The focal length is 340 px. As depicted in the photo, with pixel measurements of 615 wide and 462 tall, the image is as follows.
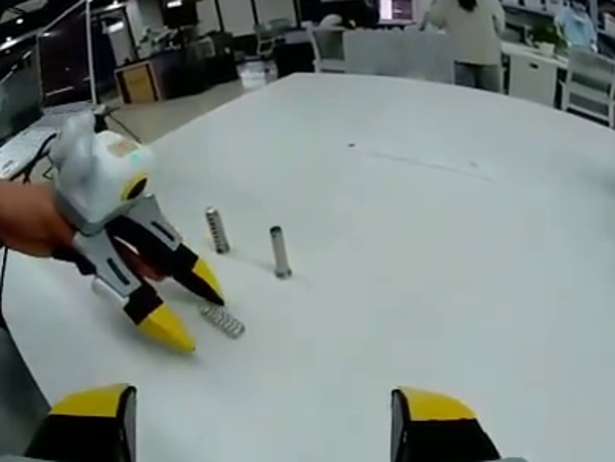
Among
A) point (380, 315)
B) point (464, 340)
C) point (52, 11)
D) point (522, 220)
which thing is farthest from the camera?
point (52, 11)

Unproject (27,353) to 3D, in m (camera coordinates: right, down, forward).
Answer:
(-0.312, 0.138, 0.261)

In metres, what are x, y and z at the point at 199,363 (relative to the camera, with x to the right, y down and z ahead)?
(-0.090, 0.113, 0.260)

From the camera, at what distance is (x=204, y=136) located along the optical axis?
0.714 metres

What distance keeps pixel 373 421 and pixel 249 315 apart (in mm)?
150

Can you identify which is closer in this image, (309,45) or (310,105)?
(310,105)

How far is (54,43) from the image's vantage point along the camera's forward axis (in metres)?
0.516

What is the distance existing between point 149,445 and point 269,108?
0.795 meters

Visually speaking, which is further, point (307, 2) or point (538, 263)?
point (307, 2)

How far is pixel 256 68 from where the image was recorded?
488.8cm

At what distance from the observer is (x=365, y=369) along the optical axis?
0.810 ft

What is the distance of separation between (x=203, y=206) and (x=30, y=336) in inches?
11.81

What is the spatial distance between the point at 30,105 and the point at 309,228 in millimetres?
6150

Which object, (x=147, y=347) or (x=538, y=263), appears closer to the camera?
(x=147, y=347)

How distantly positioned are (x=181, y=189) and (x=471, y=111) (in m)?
0.682

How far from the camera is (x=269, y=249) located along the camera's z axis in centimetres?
37.4

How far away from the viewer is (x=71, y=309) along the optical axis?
31.6 centimetres

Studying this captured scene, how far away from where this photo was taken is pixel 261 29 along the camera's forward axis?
16.210 ft

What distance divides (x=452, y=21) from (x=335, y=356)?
251.1 centimetres

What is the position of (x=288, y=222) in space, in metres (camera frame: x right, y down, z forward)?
(-0.023, -0.011, 0.413)

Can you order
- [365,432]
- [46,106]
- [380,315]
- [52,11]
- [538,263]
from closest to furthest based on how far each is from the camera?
[365,432], [380,315], [538,263], [46,106], [52,11]

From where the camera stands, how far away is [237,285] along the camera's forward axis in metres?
0.334

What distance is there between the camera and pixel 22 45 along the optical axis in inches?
137.73
